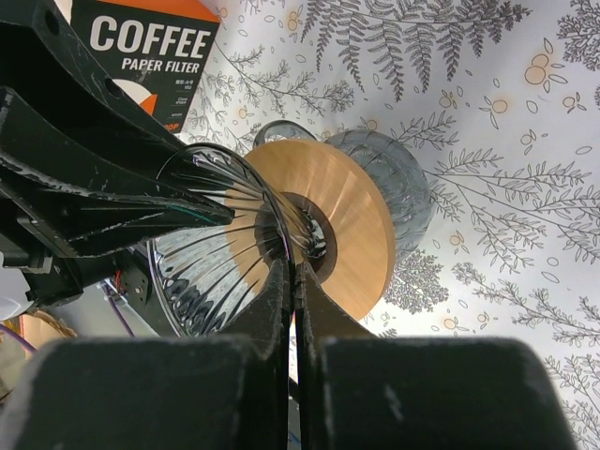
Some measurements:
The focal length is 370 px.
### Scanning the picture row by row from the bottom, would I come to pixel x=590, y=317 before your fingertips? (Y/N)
Y

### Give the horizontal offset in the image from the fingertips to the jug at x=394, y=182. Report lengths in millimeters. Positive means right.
+78

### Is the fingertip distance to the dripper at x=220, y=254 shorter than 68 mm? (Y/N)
N

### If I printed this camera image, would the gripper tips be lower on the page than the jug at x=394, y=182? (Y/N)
Y

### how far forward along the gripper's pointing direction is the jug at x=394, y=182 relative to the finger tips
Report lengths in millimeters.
124

